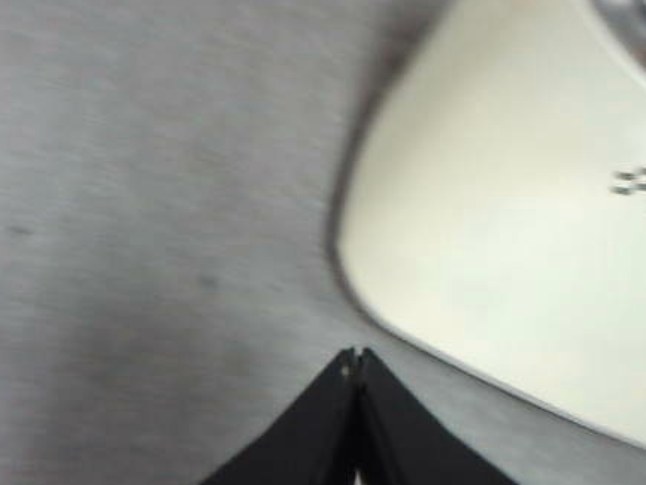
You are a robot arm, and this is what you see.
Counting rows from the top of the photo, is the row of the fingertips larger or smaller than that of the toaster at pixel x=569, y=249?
The row number is larger for the fingertips.
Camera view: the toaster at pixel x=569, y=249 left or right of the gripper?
Looks like right.
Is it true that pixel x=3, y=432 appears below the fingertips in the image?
Yes.
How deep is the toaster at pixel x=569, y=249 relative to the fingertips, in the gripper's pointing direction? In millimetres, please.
Still 77 mm.
